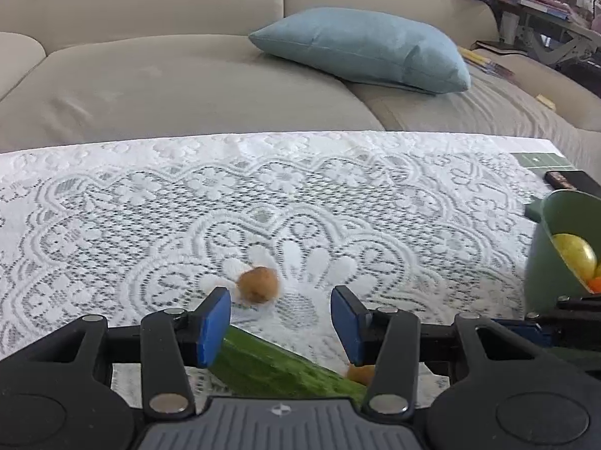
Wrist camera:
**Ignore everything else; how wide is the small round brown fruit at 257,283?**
2.8 centimeters.

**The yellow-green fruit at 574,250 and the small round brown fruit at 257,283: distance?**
27.3 centimeters.

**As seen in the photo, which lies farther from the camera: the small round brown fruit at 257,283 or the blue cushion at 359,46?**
The blue cushion.

